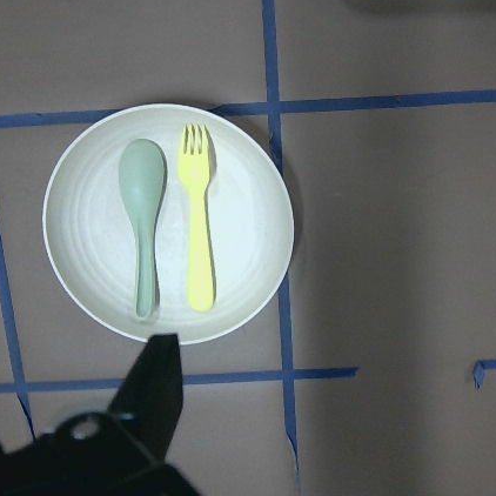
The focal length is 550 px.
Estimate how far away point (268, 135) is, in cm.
44.9
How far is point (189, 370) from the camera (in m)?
0.498
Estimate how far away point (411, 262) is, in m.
0.474
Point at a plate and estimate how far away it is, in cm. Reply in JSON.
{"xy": [250, 226], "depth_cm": 46.2}
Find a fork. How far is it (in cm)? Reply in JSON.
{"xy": [200, 228], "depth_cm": 45.2}
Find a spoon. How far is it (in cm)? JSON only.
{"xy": [143, 226], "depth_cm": 45.4}
